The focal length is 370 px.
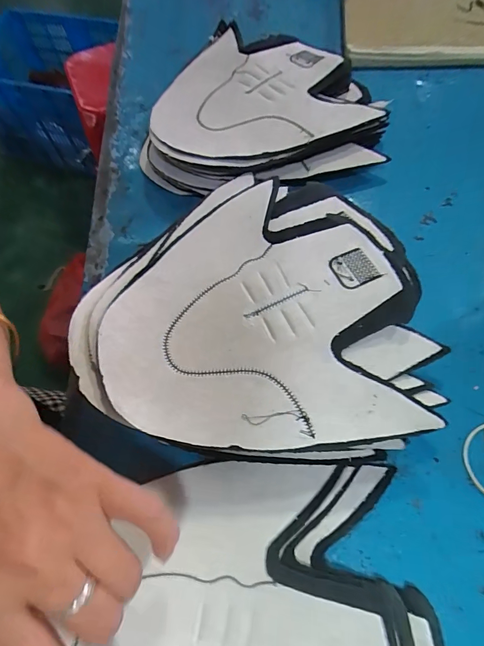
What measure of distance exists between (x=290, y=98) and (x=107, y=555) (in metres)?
0.379

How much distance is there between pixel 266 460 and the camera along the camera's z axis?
0.748 ft

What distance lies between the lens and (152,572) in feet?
0.691

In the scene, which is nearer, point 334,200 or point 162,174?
point 334,200

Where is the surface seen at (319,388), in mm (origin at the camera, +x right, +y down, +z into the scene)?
(46, 38, 222)

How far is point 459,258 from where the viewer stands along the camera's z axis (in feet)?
1.005

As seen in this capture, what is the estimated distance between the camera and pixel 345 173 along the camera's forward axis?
0.341m

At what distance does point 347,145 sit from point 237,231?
0.511ft

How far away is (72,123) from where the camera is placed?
130.4 centimetres

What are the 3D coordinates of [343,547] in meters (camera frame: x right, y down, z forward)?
(0.058, 0.129, 0.216)

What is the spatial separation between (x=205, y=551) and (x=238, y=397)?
8.8 centimetres

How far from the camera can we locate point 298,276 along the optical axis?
25.0 centimetres

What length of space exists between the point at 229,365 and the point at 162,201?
0.654 feet

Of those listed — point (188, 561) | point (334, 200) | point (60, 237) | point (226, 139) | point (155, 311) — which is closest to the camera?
point (188, 561)

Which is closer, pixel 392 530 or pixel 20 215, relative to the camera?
pixel 392 530

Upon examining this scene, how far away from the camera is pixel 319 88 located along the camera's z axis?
359 millimetres

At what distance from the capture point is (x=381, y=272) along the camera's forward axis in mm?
254

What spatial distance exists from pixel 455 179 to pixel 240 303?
247mm

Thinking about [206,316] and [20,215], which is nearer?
[206,316]

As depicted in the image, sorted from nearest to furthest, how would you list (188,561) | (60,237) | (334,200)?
1. (188,561)
2. (334,200)
3. (60,237)

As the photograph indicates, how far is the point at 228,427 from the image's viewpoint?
8.39 inches

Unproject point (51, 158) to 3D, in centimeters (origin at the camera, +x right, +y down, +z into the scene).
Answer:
(-76.7, -65.9, 150.5)

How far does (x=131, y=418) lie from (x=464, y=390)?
21.6 centimetres
